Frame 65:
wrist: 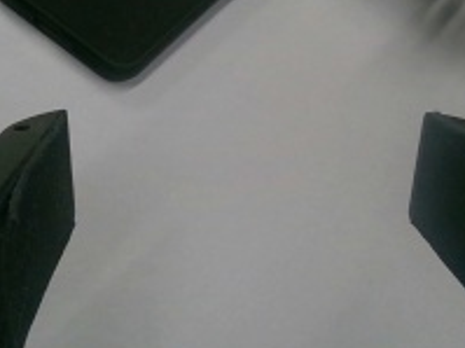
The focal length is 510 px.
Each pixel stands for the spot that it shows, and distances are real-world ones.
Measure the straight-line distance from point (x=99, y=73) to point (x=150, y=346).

11.1 centimeters.

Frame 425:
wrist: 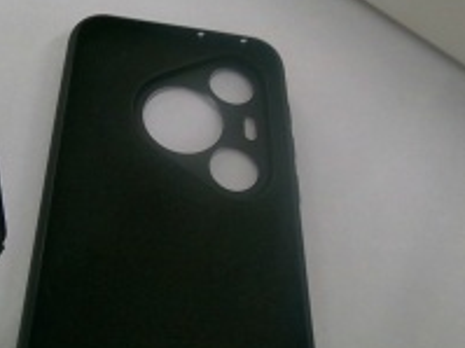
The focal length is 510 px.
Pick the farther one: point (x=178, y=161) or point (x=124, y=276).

Point (x=178, y=161).

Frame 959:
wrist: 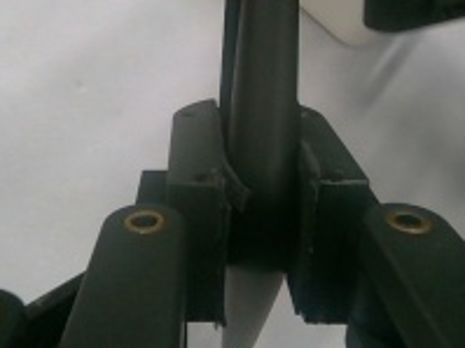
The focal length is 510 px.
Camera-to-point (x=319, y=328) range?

28.8 centimeters.

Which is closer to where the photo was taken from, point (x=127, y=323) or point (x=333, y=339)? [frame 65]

Point (x=127, y=323).

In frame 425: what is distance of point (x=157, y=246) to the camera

15.2 centimeters.

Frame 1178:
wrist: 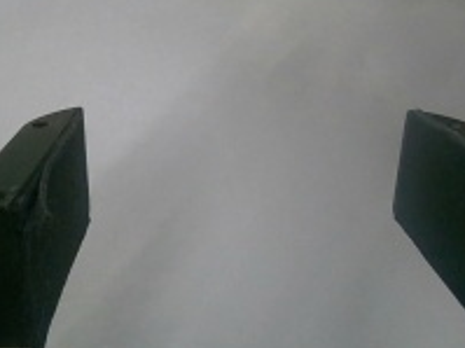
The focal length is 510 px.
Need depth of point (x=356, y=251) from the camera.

19.3 centimeters.

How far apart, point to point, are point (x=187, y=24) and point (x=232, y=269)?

10.9 centimeters.

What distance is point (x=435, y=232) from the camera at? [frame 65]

10.2 centimeters.

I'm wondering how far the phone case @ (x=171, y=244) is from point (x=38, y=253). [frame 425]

3.8 centimeters.

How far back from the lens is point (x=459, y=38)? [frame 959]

42.5 centimeters.

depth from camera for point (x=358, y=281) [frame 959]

7.7 centimeters.

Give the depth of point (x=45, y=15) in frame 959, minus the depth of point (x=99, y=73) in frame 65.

7.7 centimeters.

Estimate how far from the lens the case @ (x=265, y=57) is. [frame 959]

9.4 centimeters.

